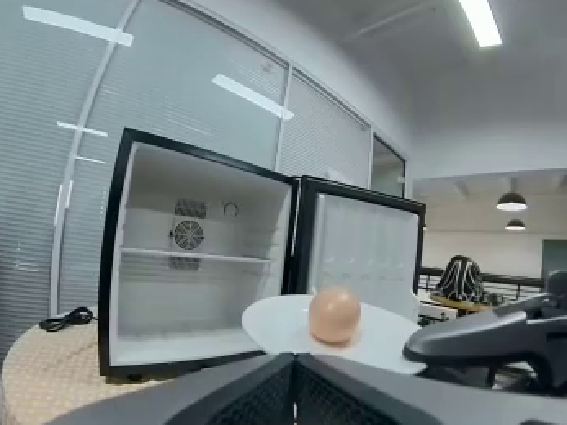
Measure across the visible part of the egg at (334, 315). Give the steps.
Physical size ≈ 3.7 cm
Endpoints: (309, 315), (360, 315)
Apparent size = 360 - 309 = 51 px
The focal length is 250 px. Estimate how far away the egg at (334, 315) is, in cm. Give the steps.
Distance from the camera = focal length × physical size / apparent size = 250 × 3.7 / 51 = 18.1 cm
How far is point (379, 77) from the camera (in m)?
2.453
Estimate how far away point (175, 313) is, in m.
0.637
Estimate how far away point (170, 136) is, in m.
1.133
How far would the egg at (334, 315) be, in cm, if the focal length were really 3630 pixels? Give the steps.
Distance from the camera = focal length × physical size / apparent size = 3630 × 3.7 / 51 = 263.4 cm
